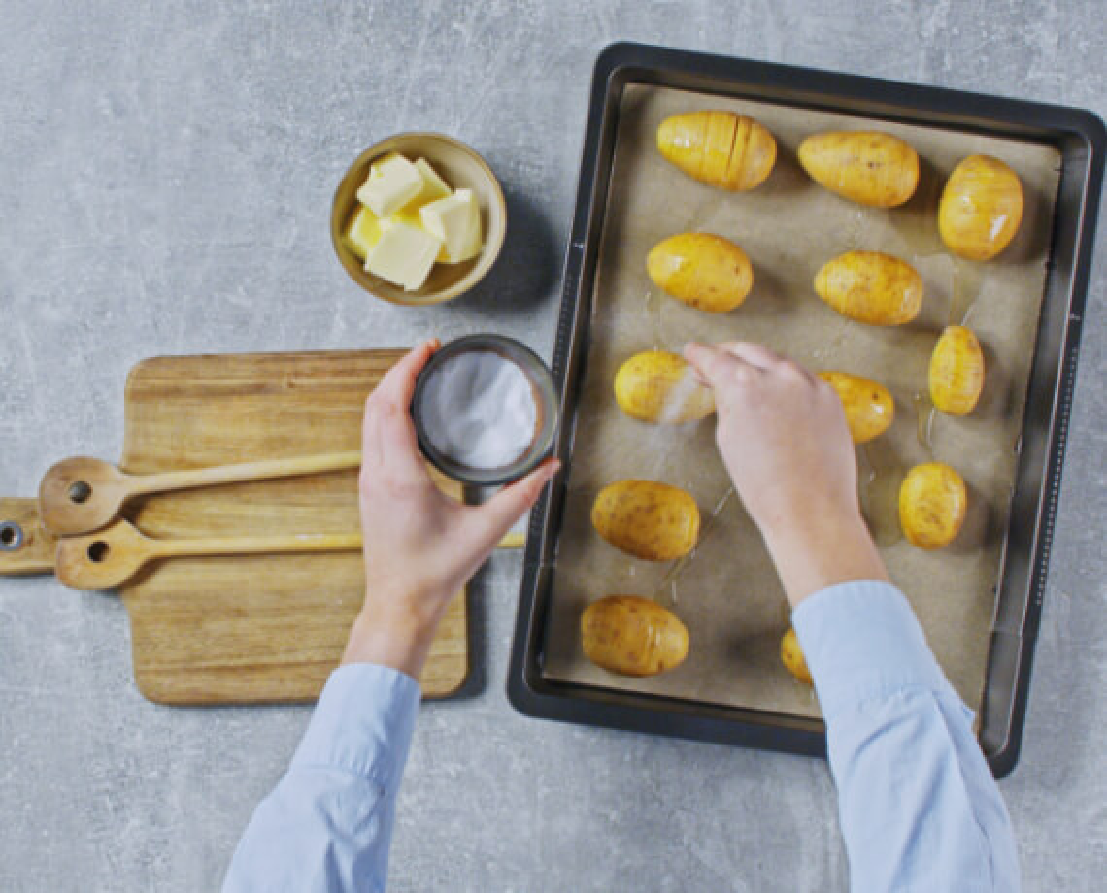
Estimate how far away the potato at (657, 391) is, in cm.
88.0
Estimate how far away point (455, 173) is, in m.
0.914
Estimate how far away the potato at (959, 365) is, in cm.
88.2
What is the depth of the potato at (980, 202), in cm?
87.7
